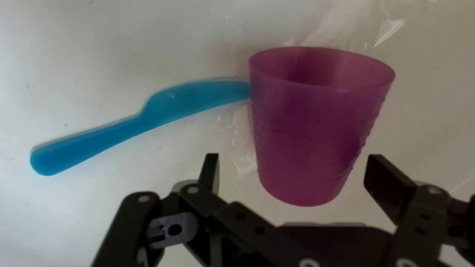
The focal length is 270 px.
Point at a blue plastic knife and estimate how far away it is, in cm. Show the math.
Position in the image: (141, 122)
Endpoints: (30, 163), (242, 79)
Span in the image = √((242 − 30)² + (163 − 79)²) = 228 px
Physical span ≈ 17.0 cm
Distance from the camera = focal length × physical span / span in the image = 270 × 17.0 / 228 = 20.1 cm
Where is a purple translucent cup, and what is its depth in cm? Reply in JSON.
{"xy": [308, 134], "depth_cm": 13.7}
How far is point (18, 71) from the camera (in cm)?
18.2
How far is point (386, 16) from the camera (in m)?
0.178
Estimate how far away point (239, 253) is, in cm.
8.5
